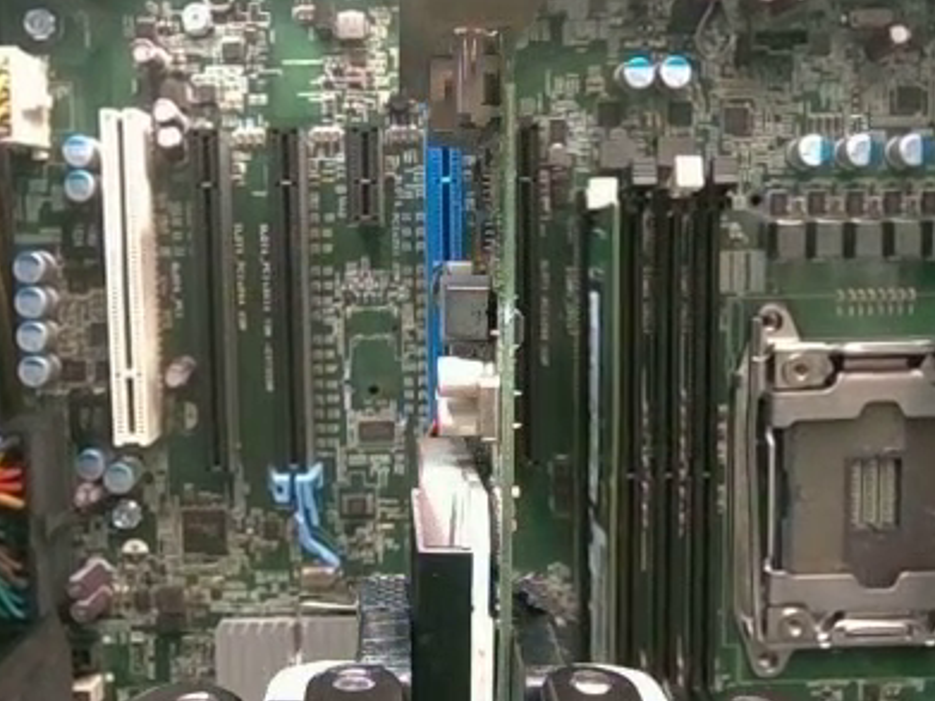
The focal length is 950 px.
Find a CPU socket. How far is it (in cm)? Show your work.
Position in the image: (874, 446)
Endpoints: (870, 339), (874, 648)
Apparent span = √((874 - 870)² + (648 - 339)²) = 309 px
Real span ≈ 8.5 cm
Distance from the camera = focal length · real span / apparent span = 950 · 8.5 / 309 = 26.1 cm
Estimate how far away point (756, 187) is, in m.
0.249
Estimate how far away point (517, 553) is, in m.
0.258
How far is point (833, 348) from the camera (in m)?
0.248
